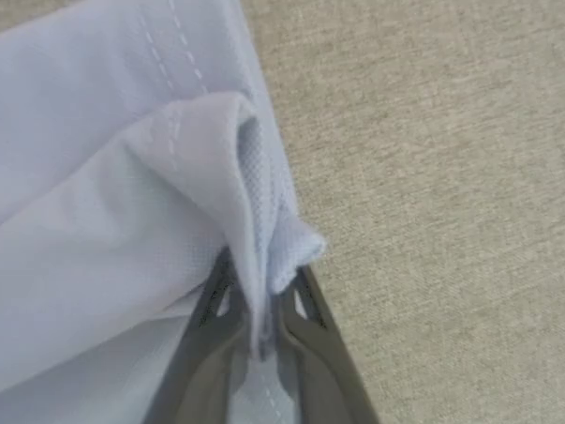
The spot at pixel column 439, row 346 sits 140 mm from the camera.
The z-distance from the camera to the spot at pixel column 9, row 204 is 105 mm.
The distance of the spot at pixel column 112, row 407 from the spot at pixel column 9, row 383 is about 26 mm.
